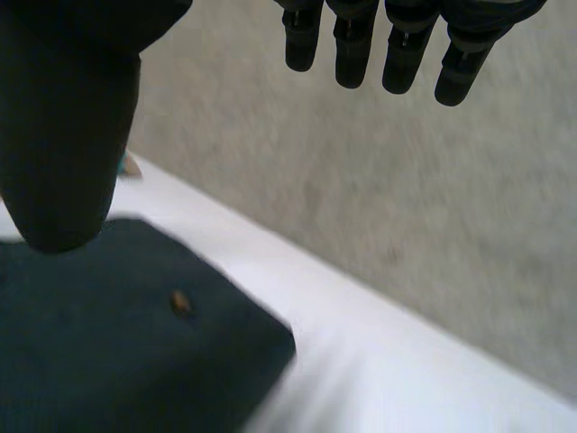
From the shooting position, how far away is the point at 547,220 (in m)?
0.52

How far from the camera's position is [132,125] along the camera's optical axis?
0.85 metres

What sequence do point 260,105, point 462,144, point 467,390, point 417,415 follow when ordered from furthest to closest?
1. point 260,105
2. point 462,144
3. point 467,390
4. point 417,415

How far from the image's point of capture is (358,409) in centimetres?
31.8

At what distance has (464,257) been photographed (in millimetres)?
571

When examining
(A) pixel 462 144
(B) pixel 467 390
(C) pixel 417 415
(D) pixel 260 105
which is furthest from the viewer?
(D) pixel 260 105

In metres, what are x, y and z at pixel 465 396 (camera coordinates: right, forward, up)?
(0.214, 0.417, -0.217)

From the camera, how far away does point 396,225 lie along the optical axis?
61.3 cm

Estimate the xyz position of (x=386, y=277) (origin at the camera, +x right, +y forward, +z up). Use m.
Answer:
(0.178, 0.625, -0.112)

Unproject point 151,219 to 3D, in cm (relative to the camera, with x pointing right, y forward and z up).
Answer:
(-19.9, 52.7, -0.9)

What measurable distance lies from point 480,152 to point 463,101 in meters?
0.09

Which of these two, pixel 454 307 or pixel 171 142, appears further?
pixel 171 142

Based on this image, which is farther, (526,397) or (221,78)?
(221,78)

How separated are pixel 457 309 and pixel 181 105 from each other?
2.237 ft

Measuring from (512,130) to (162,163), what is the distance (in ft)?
2.27

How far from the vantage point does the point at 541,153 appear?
519 millimetres

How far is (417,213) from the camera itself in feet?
1.96

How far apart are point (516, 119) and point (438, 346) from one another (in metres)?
0.36

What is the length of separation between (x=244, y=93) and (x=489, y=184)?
47.9 centimetres

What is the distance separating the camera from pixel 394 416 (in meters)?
0.33

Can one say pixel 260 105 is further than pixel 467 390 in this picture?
Yes

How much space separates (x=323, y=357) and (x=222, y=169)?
486 mm

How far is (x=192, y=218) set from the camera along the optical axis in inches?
23.76
